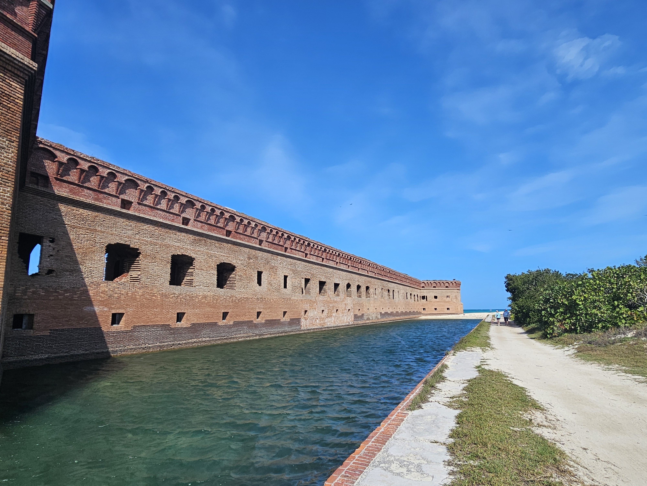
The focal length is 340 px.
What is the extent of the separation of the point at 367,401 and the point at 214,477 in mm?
3988

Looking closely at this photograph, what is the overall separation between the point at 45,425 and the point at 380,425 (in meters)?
5.45

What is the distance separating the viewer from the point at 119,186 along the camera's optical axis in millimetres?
12789

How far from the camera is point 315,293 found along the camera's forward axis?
84.6 ft

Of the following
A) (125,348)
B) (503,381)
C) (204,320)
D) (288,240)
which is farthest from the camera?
(288,240)

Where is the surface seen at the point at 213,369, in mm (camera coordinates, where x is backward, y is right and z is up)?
(-10406, -3347, -3845)

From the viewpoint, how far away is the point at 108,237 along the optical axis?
12156mm

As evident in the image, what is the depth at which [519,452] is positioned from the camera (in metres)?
3.73

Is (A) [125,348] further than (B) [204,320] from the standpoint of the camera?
No

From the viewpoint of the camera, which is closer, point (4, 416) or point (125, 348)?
point (4, 416)

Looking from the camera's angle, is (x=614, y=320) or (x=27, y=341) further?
(x=614, y=320)

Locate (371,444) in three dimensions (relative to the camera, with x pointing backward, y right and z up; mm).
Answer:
(-4223, 593, -2495)

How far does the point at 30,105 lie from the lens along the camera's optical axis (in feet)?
24.0

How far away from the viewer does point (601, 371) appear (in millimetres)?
8469

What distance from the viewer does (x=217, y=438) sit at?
5293 millimetres

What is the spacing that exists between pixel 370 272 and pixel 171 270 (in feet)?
78.5

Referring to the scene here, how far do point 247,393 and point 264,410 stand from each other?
1303mm

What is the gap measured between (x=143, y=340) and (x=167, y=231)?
447cm

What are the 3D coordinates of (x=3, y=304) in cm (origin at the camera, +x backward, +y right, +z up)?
(-706, -662, -127)

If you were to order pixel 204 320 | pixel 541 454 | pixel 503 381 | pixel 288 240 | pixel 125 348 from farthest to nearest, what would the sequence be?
pixel 288 240
pixel 204 320
pixel 125 348
pixel 503 381
pixel 541 454

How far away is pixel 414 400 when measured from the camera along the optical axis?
600cm

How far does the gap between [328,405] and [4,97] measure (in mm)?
8322

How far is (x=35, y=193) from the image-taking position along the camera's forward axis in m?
10.4
